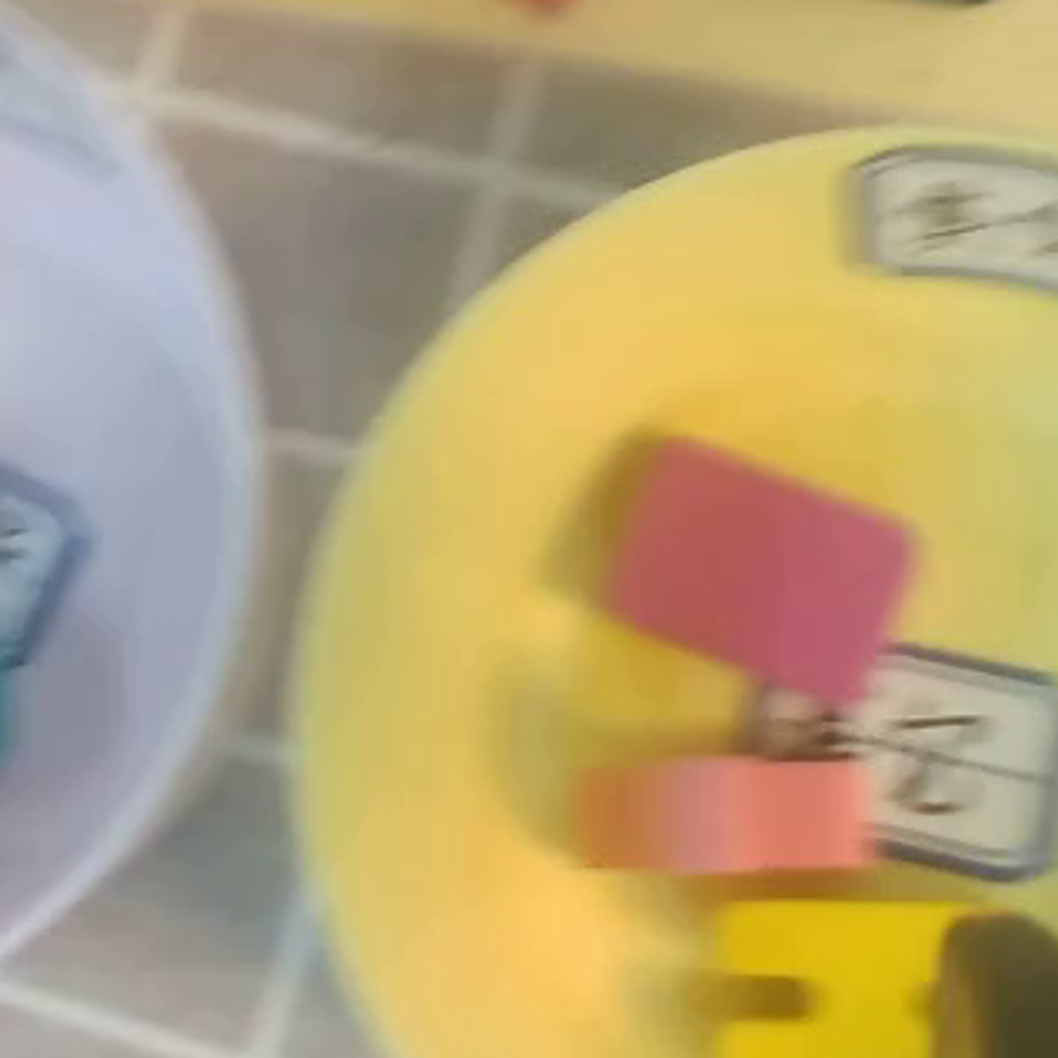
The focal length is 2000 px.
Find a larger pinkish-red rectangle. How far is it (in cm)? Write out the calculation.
Position in the image: (756, 570)
Opposite edges: (623, 519), (887, 621)
Apparent size = √((887 - 623)² + (621 - 519)²) = 283 px
Physical size ≈ 3.3 cm
Depth = focal length · physical size / apparent size = 2000 · 3.3 / 283 = 23.3 cm
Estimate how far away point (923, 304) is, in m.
0.224
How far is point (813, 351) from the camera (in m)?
0.233
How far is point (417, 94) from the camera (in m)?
0.256
